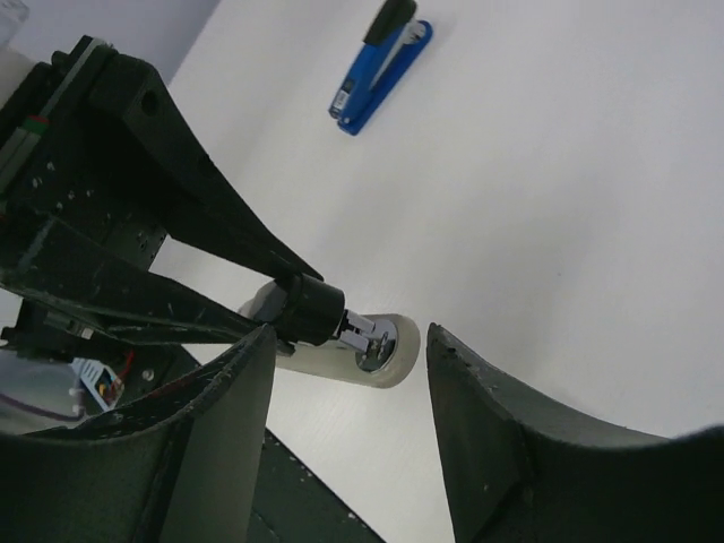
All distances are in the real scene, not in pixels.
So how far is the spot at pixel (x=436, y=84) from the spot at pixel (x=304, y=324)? 0.381 metres
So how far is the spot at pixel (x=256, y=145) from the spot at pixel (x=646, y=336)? 0.483 metres
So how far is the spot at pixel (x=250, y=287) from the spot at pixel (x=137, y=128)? 0.382 metres
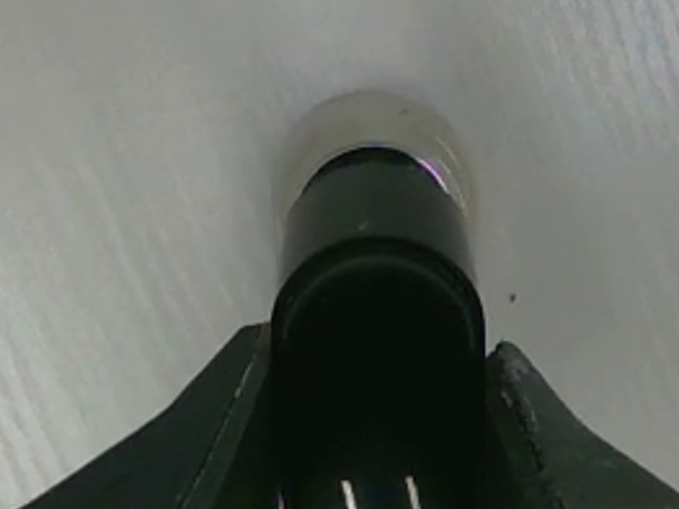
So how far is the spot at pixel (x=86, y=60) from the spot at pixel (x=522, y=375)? 0.103 metres
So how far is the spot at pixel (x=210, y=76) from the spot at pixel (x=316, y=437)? 0.080 metres
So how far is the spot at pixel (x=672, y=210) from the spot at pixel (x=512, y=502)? 0.094 metres
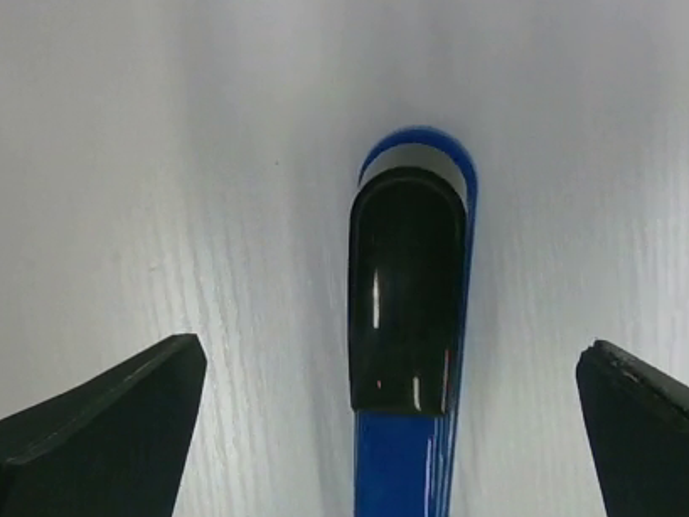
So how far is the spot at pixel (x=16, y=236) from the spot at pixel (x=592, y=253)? 0.191 metres
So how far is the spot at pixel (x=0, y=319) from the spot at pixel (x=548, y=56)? 0.203 metres
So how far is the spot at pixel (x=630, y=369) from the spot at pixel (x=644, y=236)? 0.093 metres
